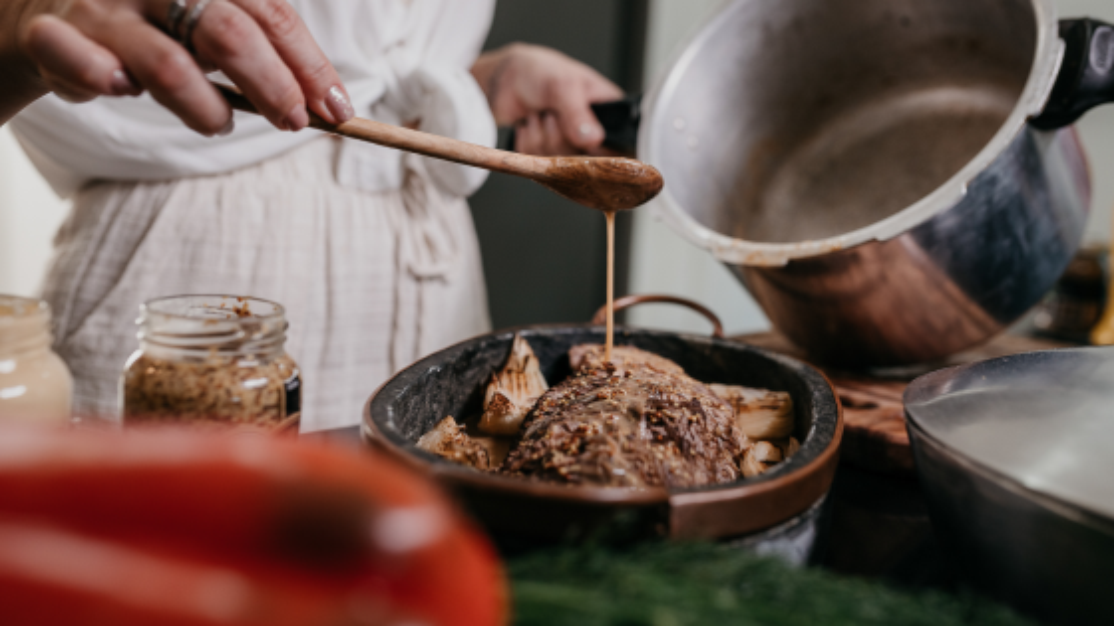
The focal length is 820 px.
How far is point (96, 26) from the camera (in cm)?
38.2
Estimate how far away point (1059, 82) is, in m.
0.567
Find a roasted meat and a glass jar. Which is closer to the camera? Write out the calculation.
Roasted meat: pixel (629, 426), depth ≈ 41.6 cm
Glass jar: pixel (211, 366), depth ≈ 35.1 cm
Depths: 35.1 < 41.6
Closer to the camera: glass jar
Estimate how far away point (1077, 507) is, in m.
0.292
